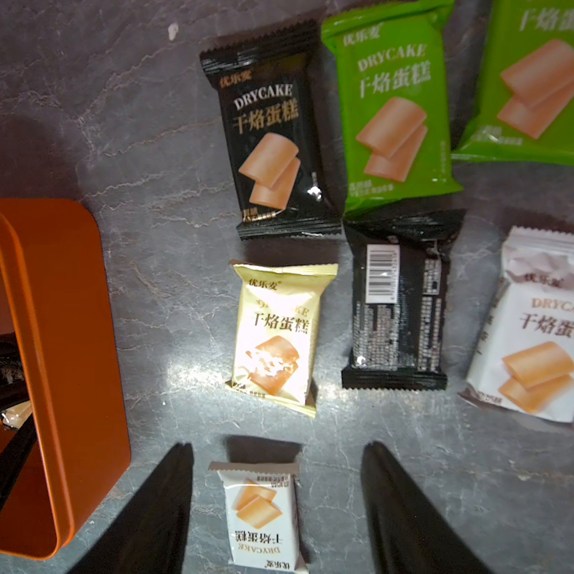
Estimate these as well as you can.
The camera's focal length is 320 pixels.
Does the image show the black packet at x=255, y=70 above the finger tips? Yes
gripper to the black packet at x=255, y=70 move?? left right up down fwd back Left 1.0 cm, then up 10.2 cm, then forward 10.7 cm
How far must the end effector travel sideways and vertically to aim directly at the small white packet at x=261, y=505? Left 0.8 cm, then down 11.5 cm
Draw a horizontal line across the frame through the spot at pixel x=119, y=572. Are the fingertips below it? No
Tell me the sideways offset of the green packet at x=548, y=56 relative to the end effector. Right 10.5 cm
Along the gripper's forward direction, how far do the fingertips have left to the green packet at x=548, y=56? 8.5 cm
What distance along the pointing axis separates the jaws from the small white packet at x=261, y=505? 5.7 cm
